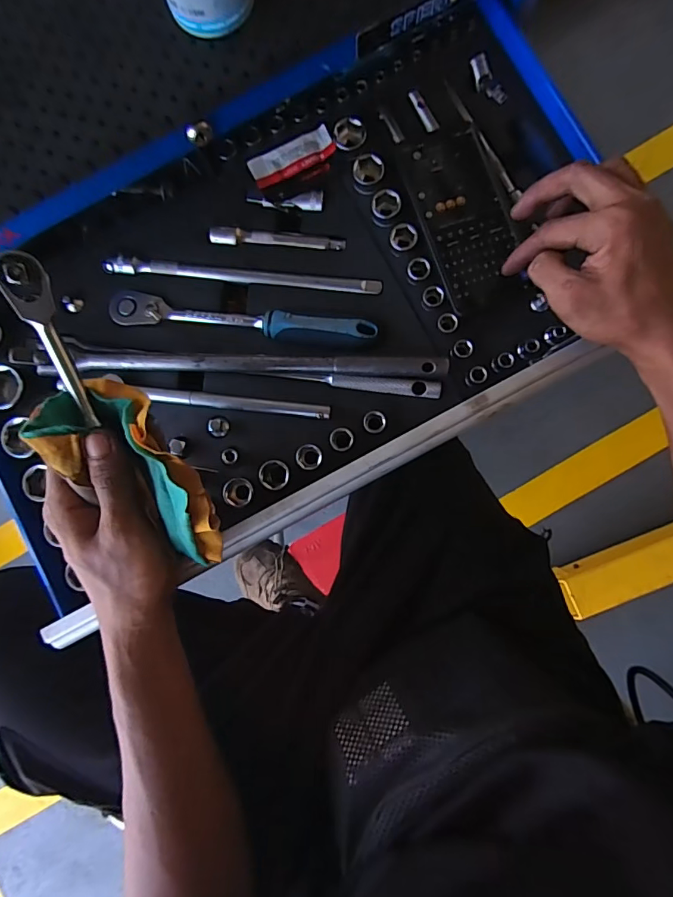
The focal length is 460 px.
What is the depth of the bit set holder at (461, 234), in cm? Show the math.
Opposite edges: (436, 135), (498, 296)
Physical span ≈ 15.2 cm
Span in pixels = sqrt((498 - 436)^2 + (296 - 135)^2) = 173 px
Distance from the camera = focal length * physical span / span in pixels = 460 * 15.2 / 173 = 40.4 cm
